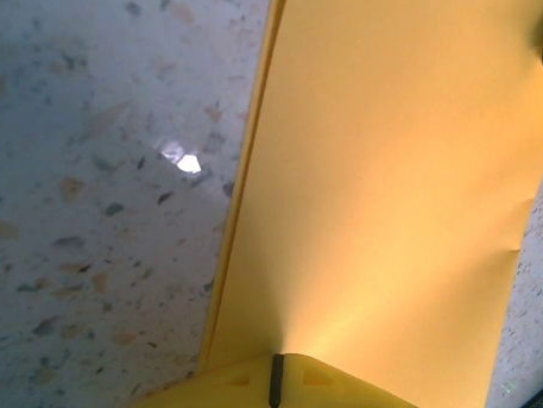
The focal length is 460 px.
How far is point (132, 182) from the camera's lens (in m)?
0.05

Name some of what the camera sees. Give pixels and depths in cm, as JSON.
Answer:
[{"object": "paper", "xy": [399, 161], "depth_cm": 8.2}]

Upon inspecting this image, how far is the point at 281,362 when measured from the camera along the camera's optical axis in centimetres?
8.4

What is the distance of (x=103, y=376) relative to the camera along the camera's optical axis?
6.7 cm

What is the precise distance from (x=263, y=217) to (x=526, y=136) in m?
0.07

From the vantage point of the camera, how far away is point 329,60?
0.06 metres

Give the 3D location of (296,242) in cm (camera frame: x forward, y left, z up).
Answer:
(7.7, -0.4, -0.6)

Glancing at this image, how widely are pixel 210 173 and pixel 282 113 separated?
0.01 m

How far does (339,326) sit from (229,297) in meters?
0.03

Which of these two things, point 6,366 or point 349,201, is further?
point 349,201

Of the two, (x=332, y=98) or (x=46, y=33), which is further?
(x=332, y=98)

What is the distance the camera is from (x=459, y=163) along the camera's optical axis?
0.09 m

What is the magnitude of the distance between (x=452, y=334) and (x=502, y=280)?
2.3cm

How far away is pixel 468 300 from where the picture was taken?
0.441 ft

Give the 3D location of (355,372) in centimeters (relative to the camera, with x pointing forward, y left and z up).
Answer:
(11.5, -2.1, -4.2)

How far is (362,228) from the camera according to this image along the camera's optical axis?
0.09m

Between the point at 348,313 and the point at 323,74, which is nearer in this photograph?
the point at 323,74

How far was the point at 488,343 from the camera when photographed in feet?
0.55
